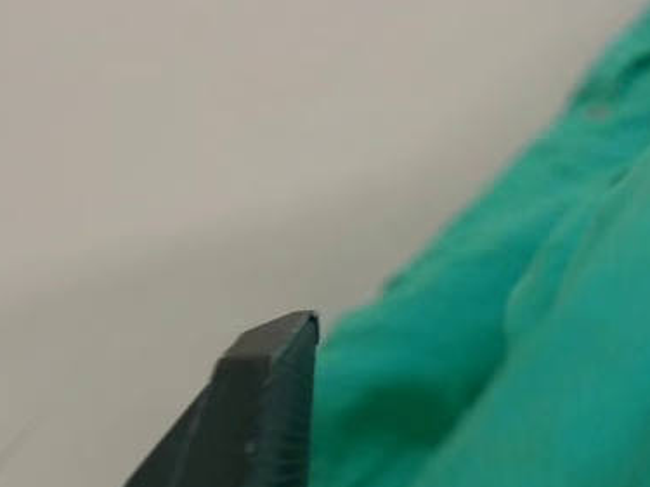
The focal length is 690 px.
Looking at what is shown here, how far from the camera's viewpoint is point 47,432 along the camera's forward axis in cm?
20.0

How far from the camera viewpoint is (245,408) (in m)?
0.073

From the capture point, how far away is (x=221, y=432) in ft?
0.234

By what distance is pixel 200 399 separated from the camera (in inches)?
3.01

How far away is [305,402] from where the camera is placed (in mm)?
84

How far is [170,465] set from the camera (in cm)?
7.0

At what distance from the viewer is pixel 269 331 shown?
0.090 m

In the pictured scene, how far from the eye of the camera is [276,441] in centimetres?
7.4
